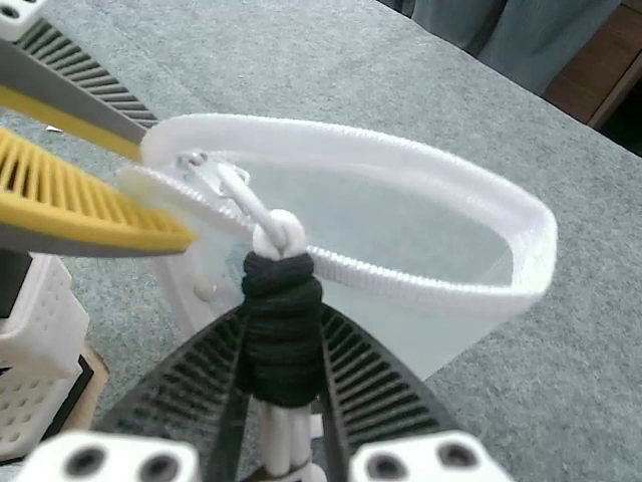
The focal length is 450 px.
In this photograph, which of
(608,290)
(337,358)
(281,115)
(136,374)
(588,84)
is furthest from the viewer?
(588,84)

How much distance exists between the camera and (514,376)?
0.314m

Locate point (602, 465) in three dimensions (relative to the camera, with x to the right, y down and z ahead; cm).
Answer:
(18.1, 14.5, 28.6)

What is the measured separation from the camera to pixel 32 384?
26.4 cm

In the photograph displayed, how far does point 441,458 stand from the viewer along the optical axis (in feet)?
0.252

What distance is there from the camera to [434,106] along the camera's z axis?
47.5 centimetres

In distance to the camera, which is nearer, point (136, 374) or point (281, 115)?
point (136, 374)

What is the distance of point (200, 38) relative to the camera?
1.658 feet

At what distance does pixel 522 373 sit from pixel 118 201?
0.291m

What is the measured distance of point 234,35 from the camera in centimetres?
51.4

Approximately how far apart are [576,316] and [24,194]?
1.185ft

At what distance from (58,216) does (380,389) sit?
0.287ft

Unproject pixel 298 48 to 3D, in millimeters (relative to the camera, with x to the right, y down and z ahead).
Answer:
(-19, -207, 511)

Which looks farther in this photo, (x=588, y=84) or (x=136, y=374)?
(x=588, y=84)

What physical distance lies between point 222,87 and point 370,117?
0.499 feet

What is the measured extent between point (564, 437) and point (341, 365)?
265 millimetres

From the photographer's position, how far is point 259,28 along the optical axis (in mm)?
526

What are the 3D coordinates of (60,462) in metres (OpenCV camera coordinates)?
(-0.038, 0.034, 0.069)

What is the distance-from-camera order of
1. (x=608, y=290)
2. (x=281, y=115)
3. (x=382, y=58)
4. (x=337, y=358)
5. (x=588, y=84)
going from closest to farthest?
(x=337, y=358) < (x=608, y=290) < (x=281, y=115) < (x=382, y=58) < (x=588, y=84)

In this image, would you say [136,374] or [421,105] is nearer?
[136,374]

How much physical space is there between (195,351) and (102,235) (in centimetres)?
4.4

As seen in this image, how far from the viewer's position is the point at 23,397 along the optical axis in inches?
10.21

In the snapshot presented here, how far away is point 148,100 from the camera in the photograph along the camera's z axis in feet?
1.442
